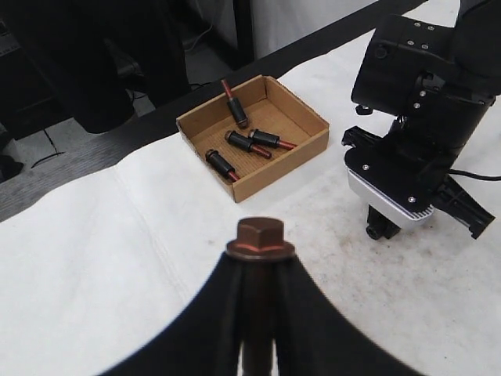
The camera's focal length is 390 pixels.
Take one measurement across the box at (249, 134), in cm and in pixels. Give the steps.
Actual size ≈ 16.0 cm
Edges: (209, 167), (297, 96)
Size in the image = sqrt((297 - 209)^2 + (167 - 96)^2) = 113 px
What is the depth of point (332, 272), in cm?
41.9
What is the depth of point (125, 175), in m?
0.538
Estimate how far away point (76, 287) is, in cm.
44.1
